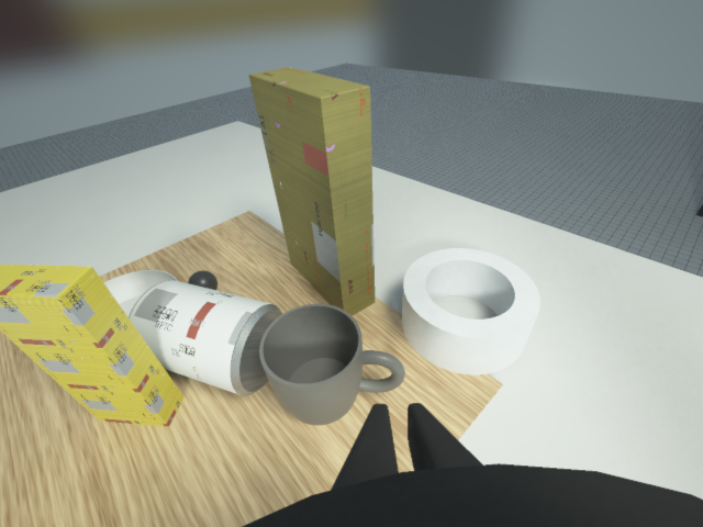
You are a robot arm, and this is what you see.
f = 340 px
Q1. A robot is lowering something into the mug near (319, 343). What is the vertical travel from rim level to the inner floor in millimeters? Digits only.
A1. 61

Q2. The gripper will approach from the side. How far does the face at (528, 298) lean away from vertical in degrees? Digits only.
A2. 90

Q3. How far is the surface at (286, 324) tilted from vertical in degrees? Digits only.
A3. 1

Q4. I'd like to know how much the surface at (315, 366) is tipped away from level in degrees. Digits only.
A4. 1

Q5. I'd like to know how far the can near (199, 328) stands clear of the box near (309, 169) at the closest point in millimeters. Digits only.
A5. 56

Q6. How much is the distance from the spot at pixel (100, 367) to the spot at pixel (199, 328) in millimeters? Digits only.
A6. 62

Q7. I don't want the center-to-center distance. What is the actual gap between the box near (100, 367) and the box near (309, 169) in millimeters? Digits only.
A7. 155

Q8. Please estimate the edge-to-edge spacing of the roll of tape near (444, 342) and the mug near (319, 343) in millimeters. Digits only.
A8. 42

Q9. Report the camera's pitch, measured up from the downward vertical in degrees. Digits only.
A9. 51

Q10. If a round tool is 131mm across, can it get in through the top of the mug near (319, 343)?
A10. Nope.

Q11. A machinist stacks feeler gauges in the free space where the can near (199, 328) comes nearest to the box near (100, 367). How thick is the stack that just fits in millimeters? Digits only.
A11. 5

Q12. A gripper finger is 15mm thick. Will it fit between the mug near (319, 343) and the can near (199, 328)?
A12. Nope.

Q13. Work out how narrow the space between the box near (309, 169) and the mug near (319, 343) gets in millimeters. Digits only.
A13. 40

